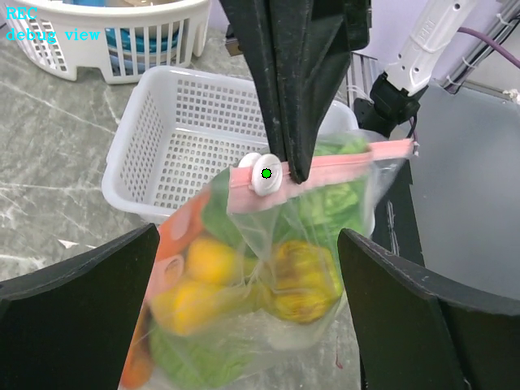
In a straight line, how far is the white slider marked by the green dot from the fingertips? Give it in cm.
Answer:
4.8 cm.
